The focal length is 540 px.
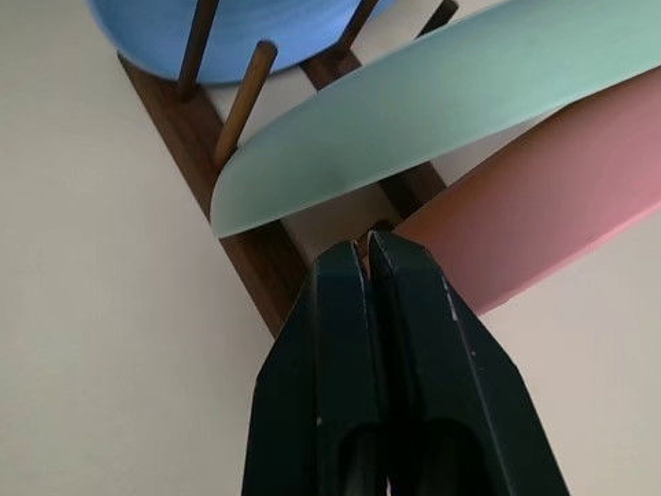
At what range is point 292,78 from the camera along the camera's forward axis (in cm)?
30.8

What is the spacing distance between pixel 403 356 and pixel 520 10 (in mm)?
98

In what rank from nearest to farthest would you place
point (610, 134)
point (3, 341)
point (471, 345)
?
1. point (471, 345)
2. point (610, 134)
3. point (3, 341)

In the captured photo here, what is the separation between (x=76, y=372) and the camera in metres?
0.21

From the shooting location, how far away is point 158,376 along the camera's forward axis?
0.728 ft

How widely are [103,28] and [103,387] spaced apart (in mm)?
137

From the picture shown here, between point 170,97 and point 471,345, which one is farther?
point 170,97

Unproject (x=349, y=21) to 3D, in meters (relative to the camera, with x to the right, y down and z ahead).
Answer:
(0.010, -0.124, 0.289)

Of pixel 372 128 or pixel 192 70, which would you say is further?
pixel 192 70

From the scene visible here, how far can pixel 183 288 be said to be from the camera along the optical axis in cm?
24.1

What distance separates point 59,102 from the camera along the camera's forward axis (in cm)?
25.2

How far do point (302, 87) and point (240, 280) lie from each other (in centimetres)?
12.4

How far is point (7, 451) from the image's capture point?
0.19 m

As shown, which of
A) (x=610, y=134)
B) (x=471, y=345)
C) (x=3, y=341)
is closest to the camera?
(x=471, y=345)

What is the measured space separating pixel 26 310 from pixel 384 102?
17.0 centimetres

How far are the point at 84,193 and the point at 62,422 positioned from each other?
0.10m

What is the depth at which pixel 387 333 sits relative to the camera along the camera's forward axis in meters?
0.07

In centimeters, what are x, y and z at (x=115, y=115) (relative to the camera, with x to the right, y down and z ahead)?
(-10.7, -6.6, 26.2)

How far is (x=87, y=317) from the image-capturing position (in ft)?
0.72

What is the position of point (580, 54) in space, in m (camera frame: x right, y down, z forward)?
(0.053, -0.042, 0.114)

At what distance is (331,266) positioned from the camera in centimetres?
8.0

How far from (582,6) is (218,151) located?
162mm

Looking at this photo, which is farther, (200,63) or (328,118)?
(200,63)
